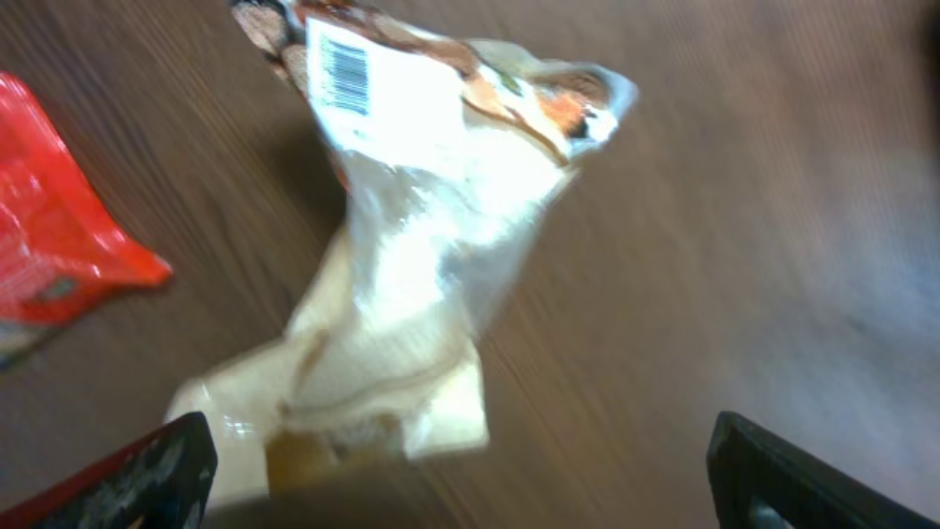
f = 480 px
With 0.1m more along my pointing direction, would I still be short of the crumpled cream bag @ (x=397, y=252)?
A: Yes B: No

B

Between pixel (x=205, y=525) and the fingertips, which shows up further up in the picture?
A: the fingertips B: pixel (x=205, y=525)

A

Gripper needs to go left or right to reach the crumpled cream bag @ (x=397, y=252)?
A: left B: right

A

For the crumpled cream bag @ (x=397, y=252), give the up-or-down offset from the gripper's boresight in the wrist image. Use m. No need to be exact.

0.01m up.

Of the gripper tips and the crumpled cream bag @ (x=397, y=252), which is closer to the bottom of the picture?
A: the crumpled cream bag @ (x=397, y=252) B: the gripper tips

B

